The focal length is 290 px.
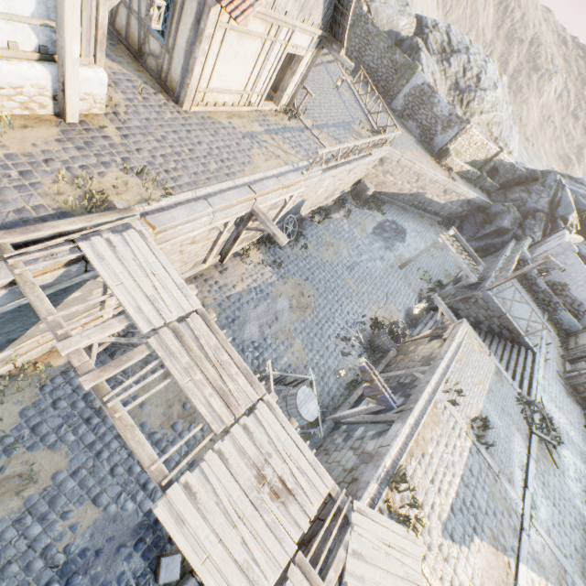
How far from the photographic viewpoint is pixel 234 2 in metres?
6.86

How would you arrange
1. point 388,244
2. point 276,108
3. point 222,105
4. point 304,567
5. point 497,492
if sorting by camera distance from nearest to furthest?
1. point 304,567
2. point 497,492
3. point 222,105
4. point 276,108
5. point 388,244

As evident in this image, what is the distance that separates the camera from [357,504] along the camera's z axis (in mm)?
5512

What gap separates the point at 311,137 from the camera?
13.2 metres

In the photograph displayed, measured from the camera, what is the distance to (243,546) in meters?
4.27

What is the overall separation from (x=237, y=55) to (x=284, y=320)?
345 inches

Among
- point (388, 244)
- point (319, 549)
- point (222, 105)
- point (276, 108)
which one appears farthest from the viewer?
point (388, 244)

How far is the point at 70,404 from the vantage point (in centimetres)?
678

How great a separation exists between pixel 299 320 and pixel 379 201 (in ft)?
47.1

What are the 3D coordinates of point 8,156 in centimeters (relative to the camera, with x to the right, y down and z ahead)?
(-533, -257, 549)

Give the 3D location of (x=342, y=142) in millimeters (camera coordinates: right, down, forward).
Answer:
(2548, -7691, 14961)

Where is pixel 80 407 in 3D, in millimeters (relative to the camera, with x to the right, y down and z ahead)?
(-4967, 2681, 6836)

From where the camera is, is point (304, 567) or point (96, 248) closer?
point (304, 567)

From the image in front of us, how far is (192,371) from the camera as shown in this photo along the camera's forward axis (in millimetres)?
5086

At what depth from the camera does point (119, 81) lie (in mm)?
8180

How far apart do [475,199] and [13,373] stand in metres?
30.7

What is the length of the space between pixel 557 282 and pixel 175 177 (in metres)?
23.4

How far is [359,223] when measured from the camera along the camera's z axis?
18641 mm

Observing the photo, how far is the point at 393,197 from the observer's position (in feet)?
74.0

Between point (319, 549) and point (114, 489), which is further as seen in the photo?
point (114, 489)

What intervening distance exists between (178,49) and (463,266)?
15.9 meters

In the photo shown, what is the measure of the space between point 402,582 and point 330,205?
1640 cm

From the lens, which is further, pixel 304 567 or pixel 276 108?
pixel 276 108
